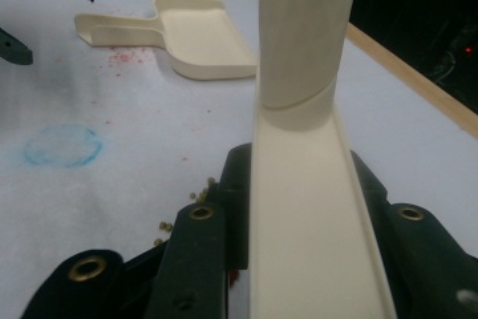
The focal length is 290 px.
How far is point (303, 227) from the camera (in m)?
0.073
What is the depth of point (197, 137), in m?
0.242
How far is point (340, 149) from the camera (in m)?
0.090
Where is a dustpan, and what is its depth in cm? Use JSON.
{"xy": [191, 29], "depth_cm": 36.4}
